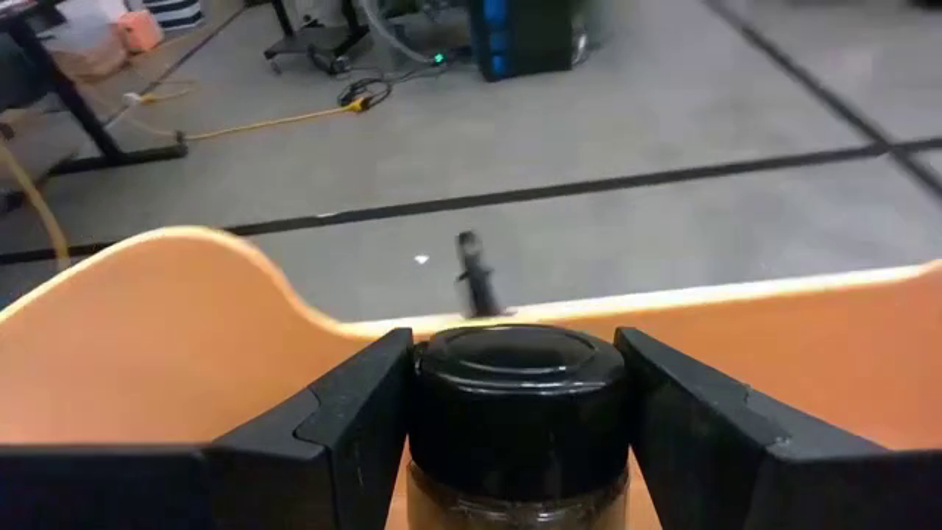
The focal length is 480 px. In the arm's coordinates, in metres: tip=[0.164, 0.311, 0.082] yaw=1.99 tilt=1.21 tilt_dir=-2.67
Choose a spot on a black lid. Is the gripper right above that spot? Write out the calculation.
Black lid: at (429, 401)
Going straight down, the gripper lands at: (518, 352)
Offset right in the image ≈ -0.017 m
Offset up in the image ≈ -0.019 m
Image right, in the arm's axes = (cos(yaw), sin(yaw)) = (cos(1.99), sin(1.99)) = (-0.407, 0.913)
Image up, in the arm's axes = (-sin(yaw), cos(yaw)) = (-0.913, -0.407)
Move = offset right × image right + offset up × image up = -0.017 × (-0.407, 0.913) + (-0.019) × (-0.913, -0.407) = (0.024, -0.008) m
New position = tip + move = (0.164, 0.311) + (0.024, -0.008) = (0.188, 0.303) m
Distance to move = √(0.024² + (-0.008)²) = 0.025 m
Lined up (within 0.02 m)? 0.025 ≥ 0.02, so no
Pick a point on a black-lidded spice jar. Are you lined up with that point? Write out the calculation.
Black-lidded spice jar: at (512, 420)
Going straight down, the gripper lands at: (518, 352)
Offset right in the image ≈ -0.001 m
Offset up in the image ≈ -0.025 m
Image right, in the arm's axes = (cos(yaw), sin(yaw)) = (cos(1.99), sin(1.99)) = (-0.407, 0.913)
Image up, in the arm's axes = (-sin(yaw), cos(yaw)) = (-0.913, -0.407)
Move = offset right × image right + offset up × image up = -0.001 × (-0.407, 0.913) + (-0.025) × (-0.913, -0.407) = (0.023, 0.009) m
New position = tip + move = (0.164, 0.311) + (0.023, 0.009) = (0.187, 0.320) m
Distance to move = √(0.023² + 0.009²) = 0.025 m
Lined up (within 0.02 m)? 0.025 ≥ 0.02, so no
